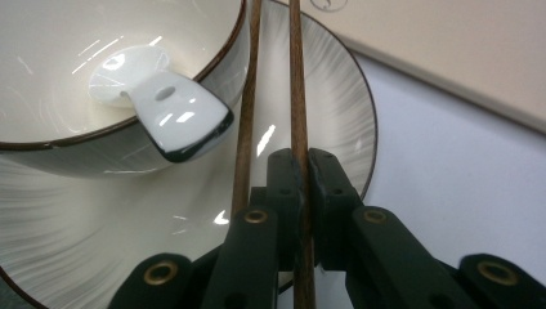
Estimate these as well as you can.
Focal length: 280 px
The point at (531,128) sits 16.2 cm from the camera.
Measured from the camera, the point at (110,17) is 13.9 cm away.
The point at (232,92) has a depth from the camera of 10.6 cm.
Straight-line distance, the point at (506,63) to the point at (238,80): 18.7 cm.
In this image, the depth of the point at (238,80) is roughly 10.1 cm.
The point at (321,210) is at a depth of 7.9 cm.
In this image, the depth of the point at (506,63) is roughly 18.2 cm.
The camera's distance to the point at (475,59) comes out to 18.4 cm.
